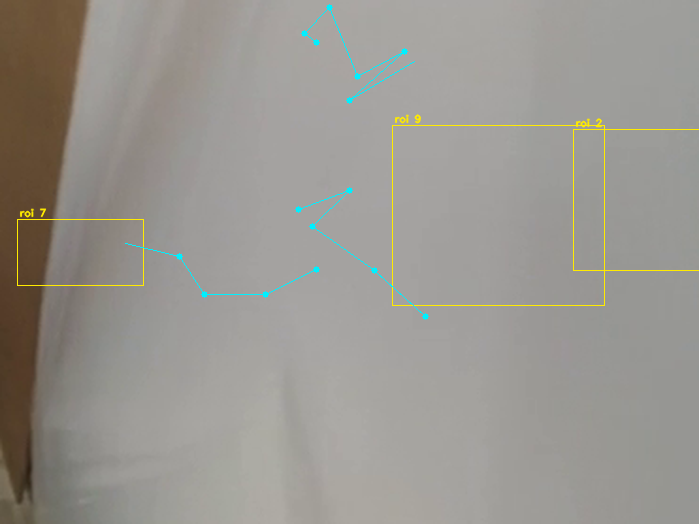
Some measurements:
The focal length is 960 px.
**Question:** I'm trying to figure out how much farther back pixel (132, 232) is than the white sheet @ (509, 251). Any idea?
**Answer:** 13.3 centimeters

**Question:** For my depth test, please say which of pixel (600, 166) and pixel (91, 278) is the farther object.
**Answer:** pixel (91, 278)

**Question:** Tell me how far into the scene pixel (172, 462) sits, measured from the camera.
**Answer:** 25.1 centimeters

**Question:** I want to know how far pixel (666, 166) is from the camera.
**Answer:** 11.7 centimeters

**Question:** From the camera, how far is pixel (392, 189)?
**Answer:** 16.4 centimeters

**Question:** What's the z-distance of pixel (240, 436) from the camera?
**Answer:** 21.6 centimeters

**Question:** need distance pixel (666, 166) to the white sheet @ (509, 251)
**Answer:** 3.1 centimeters

